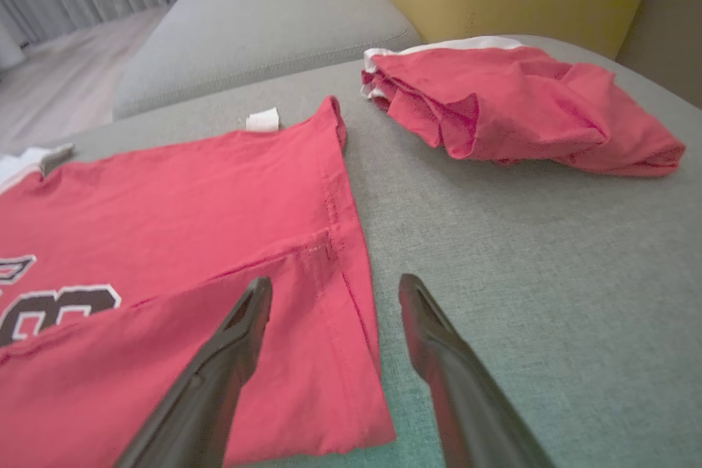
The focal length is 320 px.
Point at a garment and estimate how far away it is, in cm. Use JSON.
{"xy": [504, 104], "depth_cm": 16.8}
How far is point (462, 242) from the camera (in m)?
0.176
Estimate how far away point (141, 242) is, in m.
0.207
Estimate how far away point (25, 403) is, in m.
0.155
